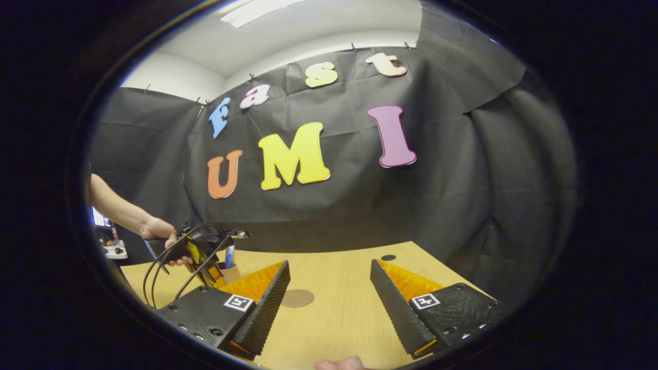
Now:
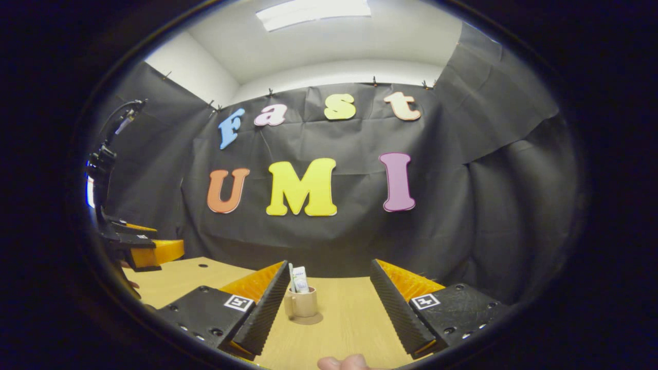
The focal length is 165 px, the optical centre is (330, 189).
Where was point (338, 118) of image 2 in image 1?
[321, 85]
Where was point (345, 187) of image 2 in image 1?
[335, 148]
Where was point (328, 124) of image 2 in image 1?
[311, 91]
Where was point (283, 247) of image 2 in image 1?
[282, 222]
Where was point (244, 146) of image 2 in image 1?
[235, 130]
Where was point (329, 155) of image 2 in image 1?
[315, 120]
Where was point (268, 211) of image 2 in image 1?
[263, 187]
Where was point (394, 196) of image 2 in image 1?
[390, 150]
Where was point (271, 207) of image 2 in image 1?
[265, 182]
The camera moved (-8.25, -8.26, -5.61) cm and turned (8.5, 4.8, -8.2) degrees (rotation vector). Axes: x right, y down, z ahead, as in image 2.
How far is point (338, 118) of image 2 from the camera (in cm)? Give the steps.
Match in image 1: (321, 85)
Lens distortion: too large to triangulate
Depth ≈ 92.5 cm
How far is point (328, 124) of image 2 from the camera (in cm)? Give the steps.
Match in image 1: (311, 91)
Lens distortion: too large to triangulate
Depth ≈ 92.7 cm
